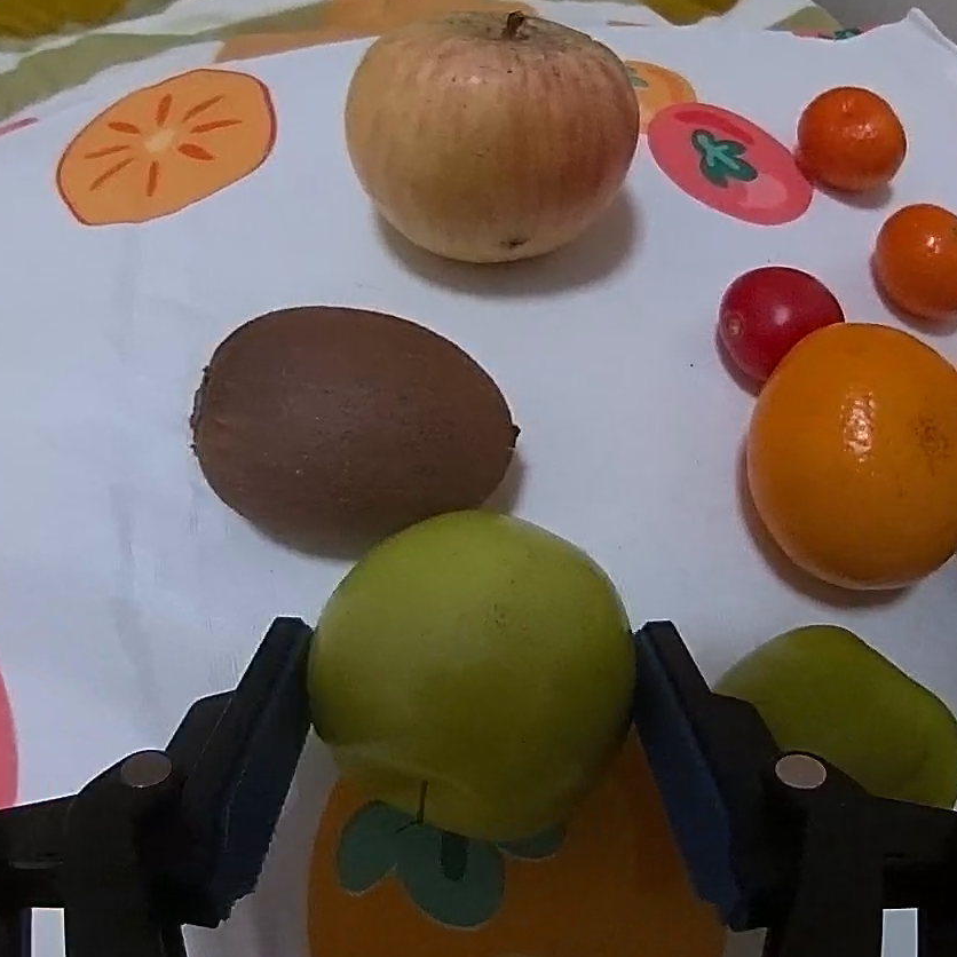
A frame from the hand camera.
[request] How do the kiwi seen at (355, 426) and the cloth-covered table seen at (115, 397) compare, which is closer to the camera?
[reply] The kiwi is nearer.
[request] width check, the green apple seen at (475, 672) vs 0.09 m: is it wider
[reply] No.
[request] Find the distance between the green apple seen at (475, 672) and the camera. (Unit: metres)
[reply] About 0.093 m.
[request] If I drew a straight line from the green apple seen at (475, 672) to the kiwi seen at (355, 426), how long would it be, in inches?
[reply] It comes to 2.1 in.
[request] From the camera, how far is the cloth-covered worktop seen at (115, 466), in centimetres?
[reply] The cloth-covered worktop seen at (115, 466) sits about 15.5 cm away.
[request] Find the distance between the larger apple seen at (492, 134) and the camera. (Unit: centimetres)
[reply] Somewhere near 13.7 cm.
